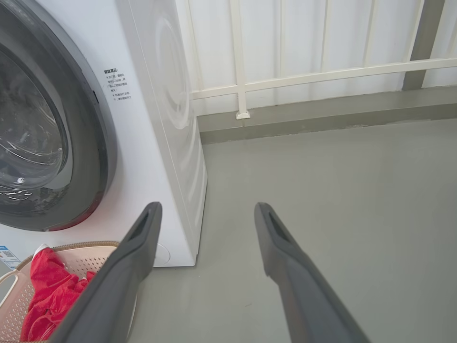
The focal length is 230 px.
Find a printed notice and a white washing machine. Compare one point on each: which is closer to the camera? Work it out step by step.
Printed notice: pixel (115, 76), depth ≈ 33.2 cm
White washing machine: pixel (47, 129), depth ≈ 41.6 cm
Depths: 33.2 < 41.6
Closer to the camera: printed notice
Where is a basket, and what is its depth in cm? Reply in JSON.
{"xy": [83, 256], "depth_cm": 54.4}
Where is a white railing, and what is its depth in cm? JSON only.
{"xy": [398, 67], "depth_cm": 94.2}
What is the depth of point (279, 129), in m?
1.053
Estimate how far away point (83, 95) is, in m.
0.317
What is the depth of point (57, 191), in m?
0.436
